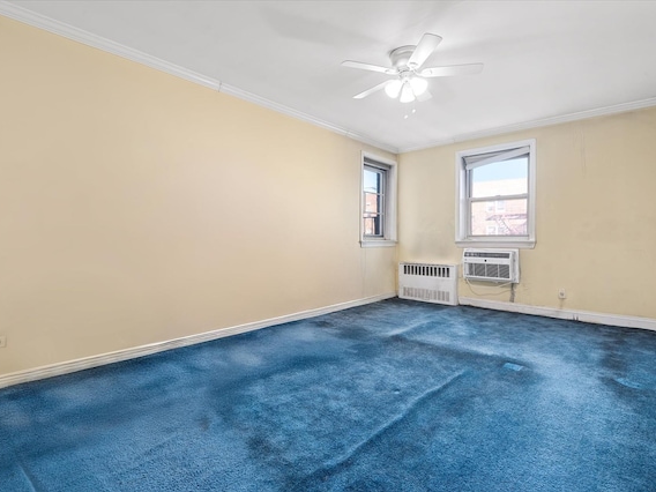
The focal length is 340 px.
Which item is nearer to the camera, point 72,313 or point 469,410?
point 469,410

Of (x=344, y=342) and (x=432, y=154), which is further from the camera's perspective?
(x=432, y=154)

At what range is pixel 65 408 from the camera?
2007 millimetres

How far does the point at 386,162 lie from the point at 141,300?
4385mm

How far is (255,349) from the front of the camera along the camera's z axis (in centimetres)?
316

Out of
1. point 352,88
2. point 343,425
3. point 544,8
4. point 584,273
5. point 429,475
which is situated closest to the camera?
point 429,475

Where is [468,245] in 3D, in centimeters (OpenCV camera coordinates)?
(215, -1, 530)

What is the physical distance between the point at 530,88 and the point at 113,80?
4.00 meters

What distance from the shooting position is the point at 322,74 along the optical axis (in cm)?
326

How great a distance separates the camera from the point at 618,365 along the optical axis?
287 centimetres

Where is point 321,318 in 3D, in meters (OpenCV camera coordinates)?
(-0.09, 0.95, 4.44)

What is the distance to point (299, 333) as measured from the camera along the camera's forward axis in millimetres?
3721

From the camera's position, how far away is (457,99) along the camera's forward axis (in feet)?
12.7

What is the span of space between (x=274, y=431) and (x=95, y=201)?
2.24 metres

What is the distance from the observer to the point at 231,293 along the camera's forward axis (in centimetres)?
359

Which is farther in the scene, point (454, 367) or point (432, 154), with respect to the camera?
point (432, 154)

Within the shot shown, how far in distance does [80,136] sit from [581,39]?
3.99 meters

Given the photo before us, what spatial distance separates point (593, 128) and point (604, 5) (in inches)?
96.3

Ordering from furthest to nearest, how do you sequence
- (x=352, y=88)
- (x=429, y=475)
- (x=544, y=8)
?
(x=352, y=88)
(x=544, y=8)
(x=429, y=475)

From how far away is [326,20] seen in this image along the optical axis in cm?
246

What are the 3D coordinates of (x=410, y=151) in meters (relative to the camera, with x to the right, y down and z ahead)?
(1.42, -1.64, 5.94)

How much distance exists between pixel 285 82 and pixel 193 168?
1273mm

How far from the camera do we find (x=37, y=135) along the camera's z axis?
93.4 inches
